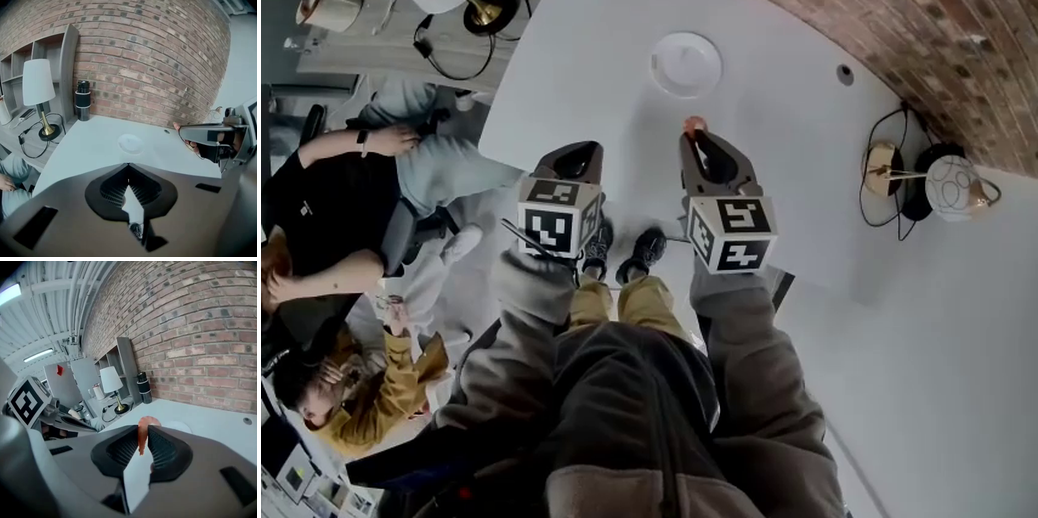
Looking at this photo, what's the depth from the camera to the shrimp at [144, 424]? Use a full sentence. The depth at the shrimp at [144, 424] is 11.4 cm.
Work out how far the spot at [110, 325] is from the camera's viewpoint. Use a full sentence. Relative to the camera, the spot at [110, 325] sits at a depth of 76.8 cm.
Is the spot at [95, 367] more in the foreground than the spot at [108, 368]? no
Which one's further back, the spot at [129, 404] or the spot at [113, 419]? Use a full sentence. Of the spot at [129, 404] and the spot at [113, 419], the more distant from the viewpoint is the spot at [129, 404].
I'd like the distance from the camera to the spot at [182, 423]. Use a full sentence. Relative to the camera, the spot at [182, 423] sits at a depth of 29.7 cm.
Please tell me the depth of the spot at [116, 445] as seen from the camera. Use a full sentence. In camera coordinates, the spot at [116, 445] has a depth of 6.3 cm.
